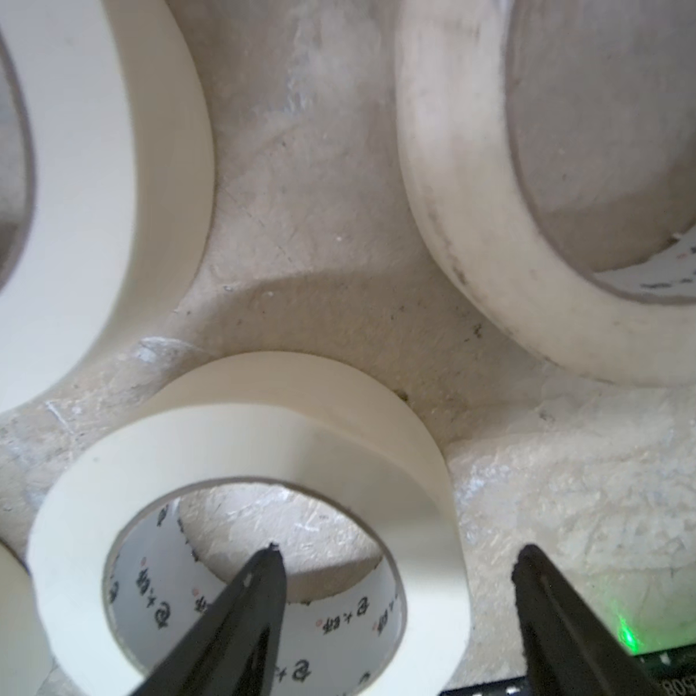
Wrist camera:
1. The roll seen at 287,419 — how much sideways and how much up or down to line up? Reply in plain English.
About 2.5 cm to the left and 3.4 cm up.
2. At what distance from the camera does the roll seen at 287,419 appear? Reply in plain English.
That's 8.9 cm.
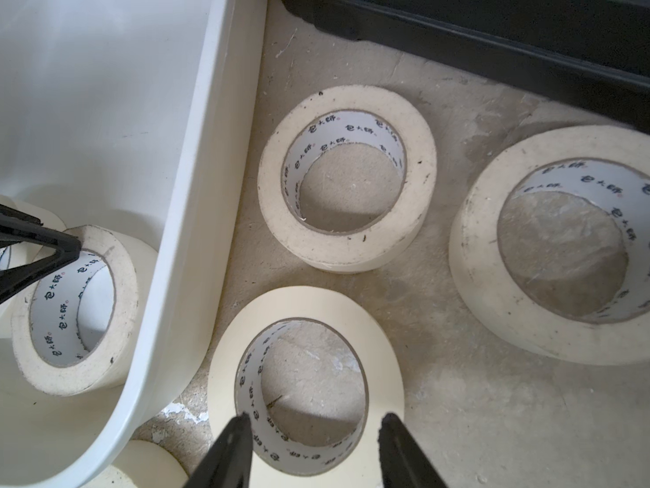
3. The roll seen at 350,114 — how much sideways and how much up or down to line up? Reply in plain English.
About 2.4 cm to the right and 8.2 cm up.
4. At what distance from the camera does the art tape seen at 306,480 appear? Reply in plain English.
That's 16.2 cm.
